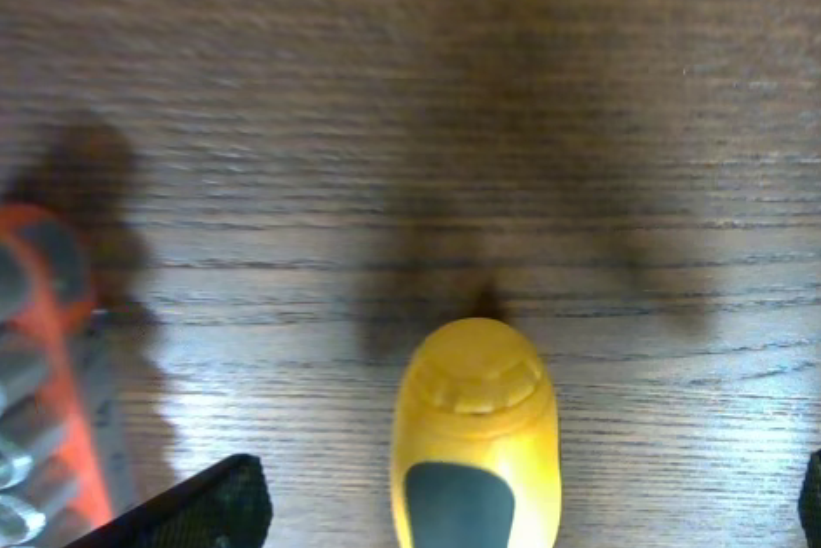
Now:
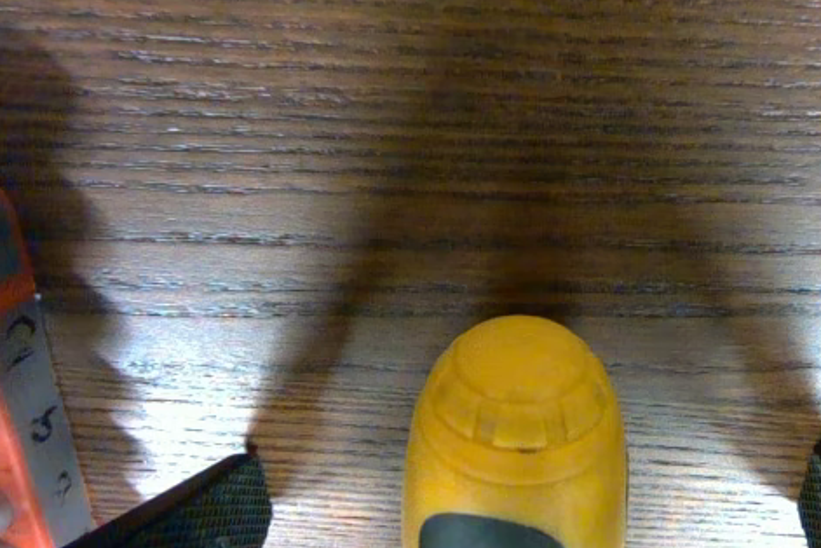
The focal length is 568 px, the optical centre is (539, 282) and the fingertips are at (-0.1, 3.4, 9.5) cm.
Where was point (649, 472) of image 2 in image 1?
[589, 440]
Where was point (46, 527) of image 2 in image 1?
[103, 498]
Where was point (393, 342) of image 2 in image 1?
[381, 342]
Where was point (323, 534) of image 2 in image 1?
[327, 501]
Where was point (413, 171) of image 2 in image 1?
[394, 210]
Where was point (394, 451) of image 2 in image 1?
[383, 428]
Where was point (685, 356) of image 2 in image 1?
[611, 347]
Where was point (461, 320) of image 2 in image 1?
[434, 323]
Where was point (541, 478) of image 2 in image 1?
[489, 434]
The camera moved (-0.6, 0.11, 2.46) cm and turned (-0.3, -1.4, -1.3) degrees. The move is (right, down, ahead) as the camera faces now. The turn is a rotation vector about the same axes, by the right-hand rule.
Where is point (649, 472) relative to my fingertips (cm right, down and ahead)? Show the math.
Same point in image 1: (589, 440)
Lens distortion: small
Without the rotation = (589, 440) rotated by (0.3, 1.4, 1.3) degrees = (599, 438)
Parallax in x = 599 - 649 = -50 px
Pixels from centre = 599 - 539 = 60 px
Depth = (focal length * move right - pixels from centre * move ahead) / parallax = (568 * (-0.6) - 60 * 2.46) / (-50) = (-340.8 - 147.6) / (-50) = -488.4 / (-50) = 9.8 cm
Right of the camera = (x - centre x) * depth / focal length = (649 - 539) * 9.8 / 568 = 1.9 cm
Down from the camera = (y - centre y) * depth / focal length = (472 - 282) * 9.8 / 568 = 3.3 cm
Offset = (right, down, depth) - fingertips = (1.9, 3.3, 9.8) - (-0.1, 3.4, 9.5) = (2.0, -0.1, 0.3) cm
Would the fingertips close on that exact spot? maybe
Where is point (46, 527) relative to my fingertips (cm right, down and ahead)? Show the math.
Same point in image 1: (103, 498)
Lens distortion: small
Without the rotation = (103, 498) rotated by (0.3, 1.4, 1.3) degrees = (121, 481)
Parallax in x = 121 - 46 = 75 px
Pixels from centre = 121 - 539 = -418 px
Depth = (focal length * move right - pixels from centre * move ahead) / parallax = (568 * (-0.6) - (-418) * 2.46) / 75 = (-340.8 - (-1028.28)) / 75 = 687.48 / 75 = 9.2 cm
Right of the camera = (x - centre x) * depth / focal length = (46 - 539) * 9.2 / 568 = -8.0 cm
Down from the camera = (y - centre y) * depth / focal length = (527 - 282) * 9.2 / 568 = 4.0 cm
Offset = (right, down, depth) - fingertips = (-8.0, 4.0, 9.2) - (-0.1, 3.4, 9.5) = (-7.9, 0.6, -0.3) cm
Would the fingertips close on that exact spot? no
